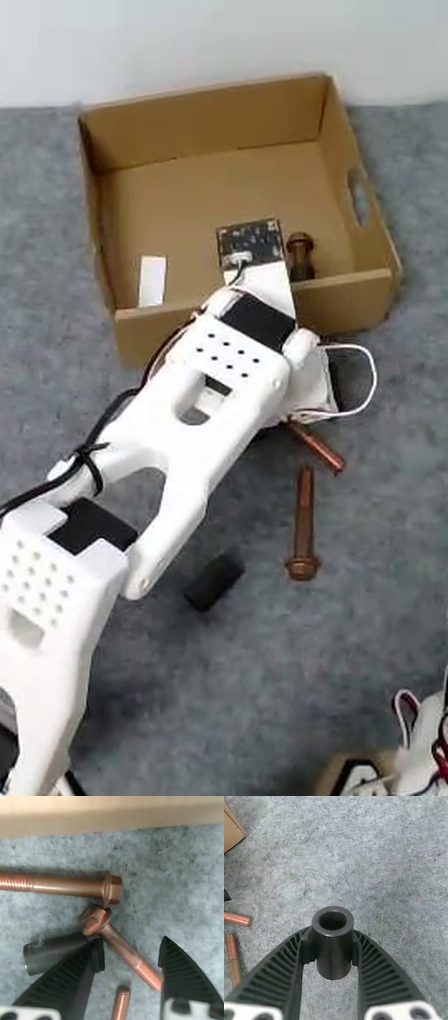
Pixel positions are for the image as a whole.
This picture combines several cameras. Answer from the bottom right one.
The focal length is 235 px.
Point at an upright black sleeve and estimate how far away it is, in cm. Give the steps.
Position in the image: (332, 945)
Endpoints: (302, 941), (353, 944)
Apparent size = √((353 - 302)² + (944 - 941)²) = 51 px
Physical size ≈ 2.4 cm
Depth = focal length · physical size / apparent size = 235 · 2.4 / 51 = 11.1 cm
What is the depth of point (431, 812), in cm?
27.0
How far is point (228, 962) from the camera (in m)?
0.229
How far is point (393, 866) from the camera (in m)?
0.251
